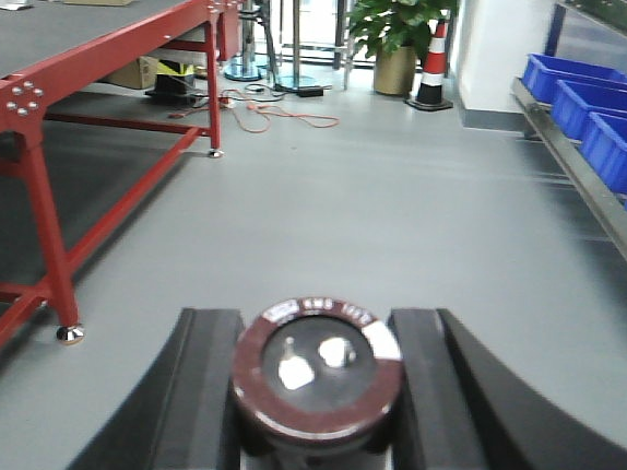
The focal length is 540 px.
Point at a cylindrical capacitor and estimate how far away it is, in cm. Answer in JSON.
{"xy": [318, 363], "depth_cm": 9.7}
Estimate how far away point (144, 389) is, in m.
0.092
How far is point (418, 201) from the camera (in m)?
2.370
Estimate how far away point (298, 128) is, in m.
3.095
